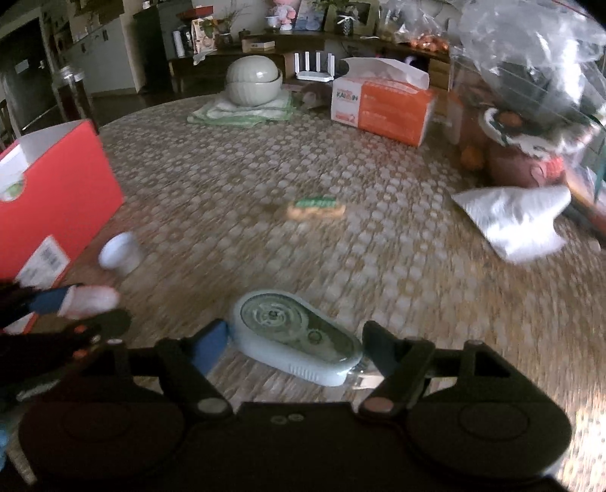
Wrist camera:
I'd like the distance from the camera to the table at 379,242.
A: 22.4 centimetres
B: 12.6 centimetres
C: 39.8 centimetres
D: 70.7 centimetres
A

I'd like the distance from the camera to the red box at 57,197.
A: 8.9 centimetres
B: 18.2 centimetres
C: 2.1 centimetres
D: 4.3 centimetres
B

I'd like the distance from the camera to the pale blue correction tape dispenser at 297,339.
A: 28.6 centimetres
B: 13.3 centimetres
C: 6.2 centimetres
B

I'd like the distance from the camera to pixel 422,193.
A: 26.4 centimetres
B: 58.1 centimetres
A

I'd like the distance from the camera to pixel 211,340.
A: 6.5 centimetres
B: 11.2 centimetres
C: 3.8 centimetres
B

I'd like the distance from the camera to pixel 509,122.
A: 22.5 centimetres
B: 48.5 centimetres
A

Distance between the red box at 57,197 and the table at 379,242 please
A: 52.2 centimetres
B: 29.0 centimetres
B

